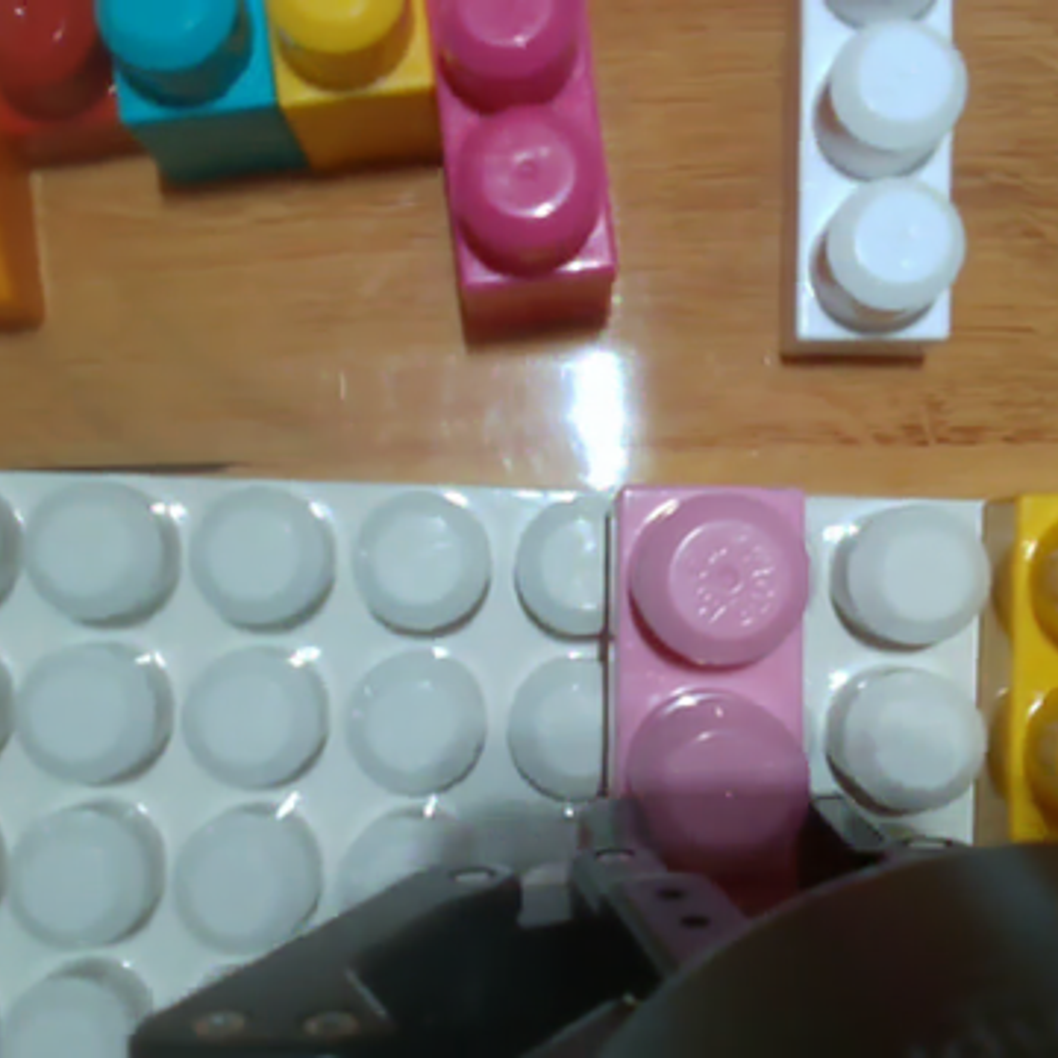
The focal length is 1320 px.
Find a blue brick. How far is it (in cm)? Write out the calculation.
Position in the image: (195, 74)
Endpoints: (121, 103), (270, 69)
Size in pixels = sqrt((270 - 121)^2 + (103 - 69)^2) = 153 px
Actual size: about 3.0 cm
Distance from the camera = focal length * actual size / size in pixels = 1320 * 3.0 / 153 = 25.9 cm
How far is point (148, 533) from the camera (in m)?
0.254
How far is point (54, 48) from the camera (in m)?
0.261
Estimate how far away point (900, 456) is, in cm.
29.1
